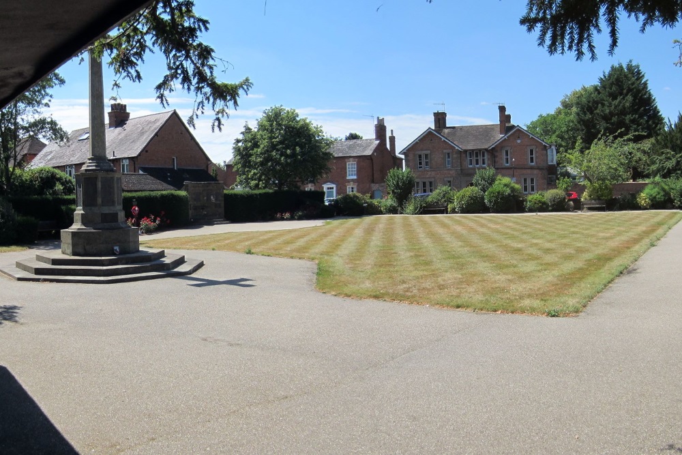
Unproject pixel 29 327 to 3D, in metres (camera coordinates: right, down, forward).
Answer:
(-4.39, 1.41, 7.90)

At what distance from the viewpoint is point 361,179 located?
6253 centimetres

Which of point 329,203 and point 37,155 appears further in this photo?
point 37,155

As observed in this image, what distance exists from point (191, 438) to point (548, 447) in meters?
2.69

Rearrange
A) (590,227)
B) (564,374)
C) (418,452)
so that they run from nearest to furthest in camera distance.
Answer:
1. (418,452)
2. (564,374)
3. (590,227)

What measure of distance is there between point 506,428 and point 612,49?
3.05 m

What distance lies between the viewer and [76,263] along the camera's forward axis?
13.1m

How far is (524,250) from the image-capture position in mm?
17188

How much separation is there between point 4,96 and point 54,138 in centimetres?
3319

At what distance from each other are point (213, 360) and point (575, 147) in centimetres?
5490

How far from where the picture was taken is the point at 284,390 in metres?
5.38

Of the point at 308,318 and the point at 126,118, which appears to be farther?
the point at 126,118

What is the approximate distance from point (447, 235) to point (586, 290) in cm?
1293

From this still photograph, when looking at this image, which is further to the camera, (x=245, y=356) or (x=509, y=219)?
(x=509, y=219)

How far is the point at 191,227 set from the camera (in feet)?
114

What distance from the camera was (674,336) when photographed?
7102 mm

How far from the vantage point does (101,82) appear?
14.8 meters

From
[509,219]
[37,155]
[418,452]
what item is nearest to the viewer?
[418,452]

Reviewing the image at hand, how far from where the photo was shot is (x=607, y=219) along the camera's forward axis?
29.8 metres

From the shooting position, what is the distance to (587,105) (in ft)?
187

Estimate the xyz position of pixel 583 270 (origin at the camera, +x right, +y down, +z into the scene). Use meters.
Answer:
(5.54, 0.98, 12.80)

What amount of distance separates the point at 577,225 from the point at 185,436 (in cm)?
2526

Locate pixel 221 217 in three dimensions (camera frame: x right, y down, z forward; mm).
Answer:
(-8608, -687, 40312)
